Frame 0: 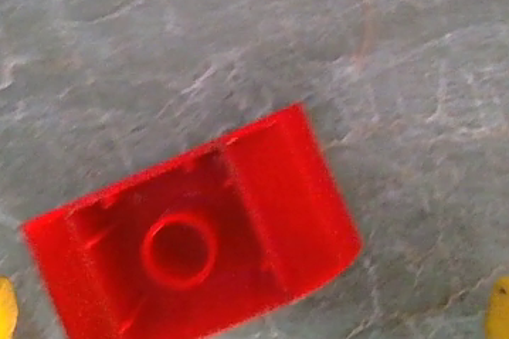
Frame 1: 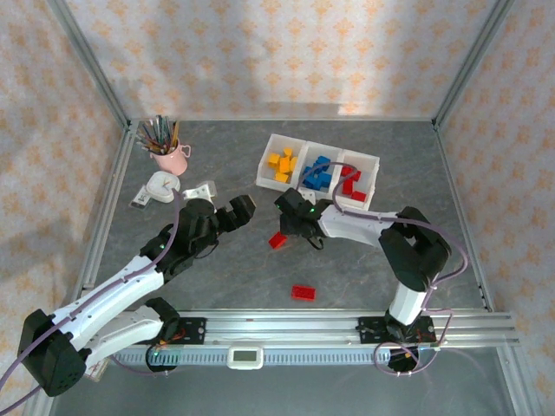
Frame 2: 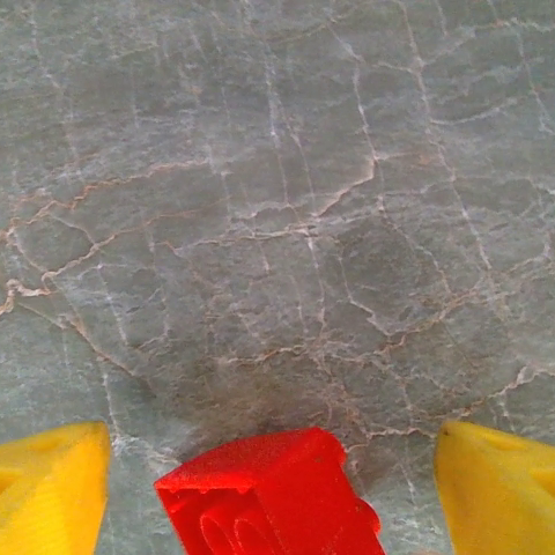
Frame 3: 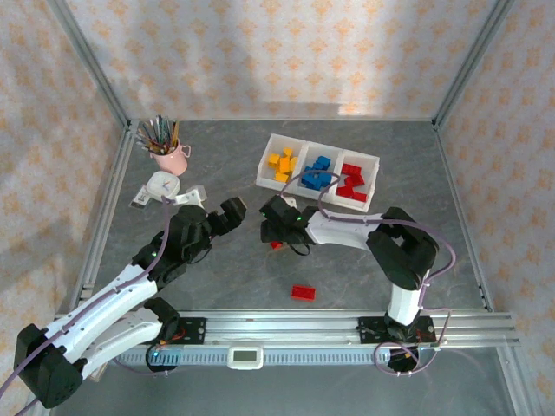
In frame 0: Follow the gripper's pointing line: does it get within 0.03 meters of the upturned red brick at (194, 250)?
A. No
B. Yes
B. Yes
